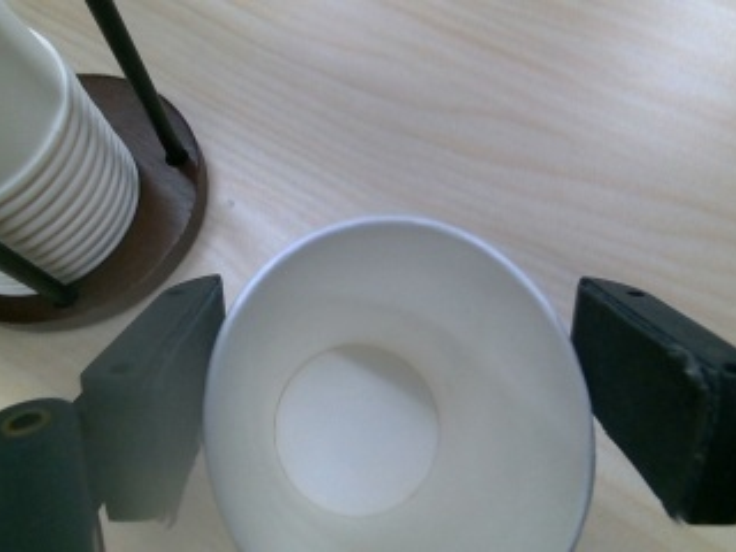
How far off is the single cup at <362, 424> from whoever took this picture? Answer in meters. 0.145 metres
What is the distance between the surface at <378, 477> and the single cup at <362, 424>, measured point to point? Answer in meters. 0.015 metres
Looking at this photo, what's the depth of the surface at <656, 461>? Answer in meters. 0.078 metres
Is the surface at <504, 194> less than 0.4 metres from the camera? Yes
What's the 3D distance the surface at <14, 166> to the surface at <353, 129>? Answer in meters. 0.121 metres
